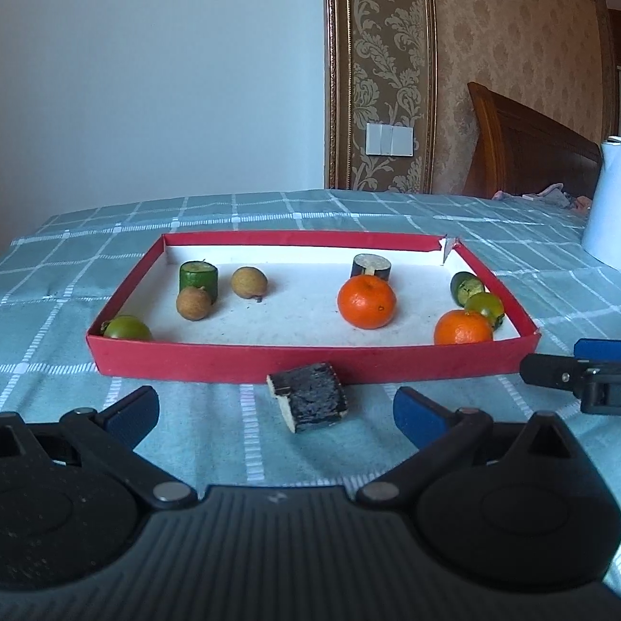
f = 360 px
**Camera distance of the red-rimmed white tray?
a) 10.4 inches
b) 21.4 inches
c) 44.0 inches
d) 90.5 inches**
a

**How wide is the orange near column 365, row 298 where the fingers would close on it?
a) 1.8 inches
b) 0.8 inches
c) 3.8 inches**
a

